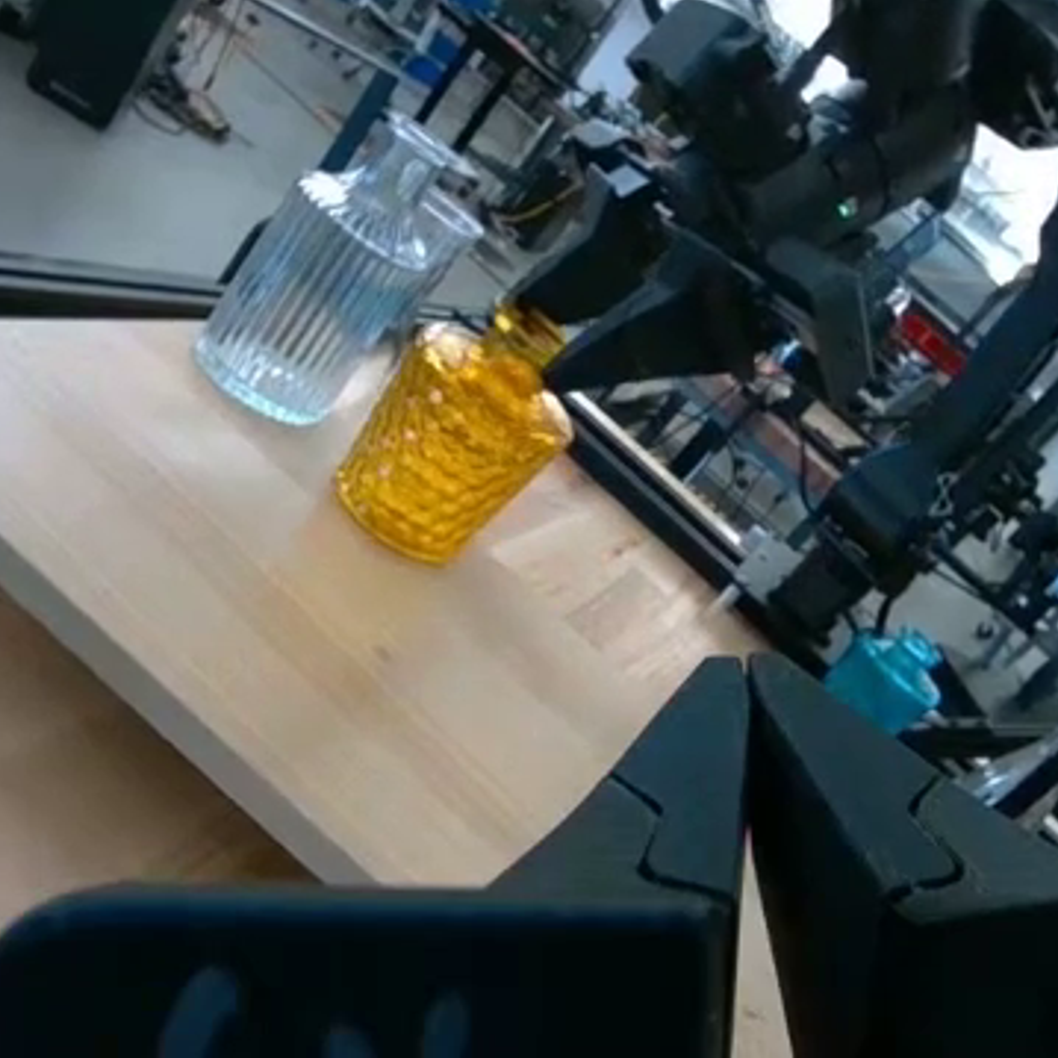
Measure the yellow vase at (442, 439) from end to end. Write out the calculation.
Actual size ~ 10.9 cm
Edges: (360, 522), (554, 328)
Apparent size = sqrt((554 - 360)**2 + (522 - 328)**2) = 274 px
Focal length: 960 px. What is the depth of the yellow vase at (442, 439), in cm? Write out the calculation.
Depth = focal length * actual size / apparent size = 960 * 10.9 / 274 = 38.2 cm
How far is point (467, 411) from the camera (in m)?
0.363
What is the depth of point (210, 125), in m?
3.654
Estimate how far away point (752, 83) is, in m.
0.334
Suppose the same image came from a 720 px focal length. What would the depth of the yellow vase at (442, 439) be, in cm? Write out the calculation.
Depth = focal length * actual size / apparent size = 720 * 10.9 / 274 = 28.6 cm
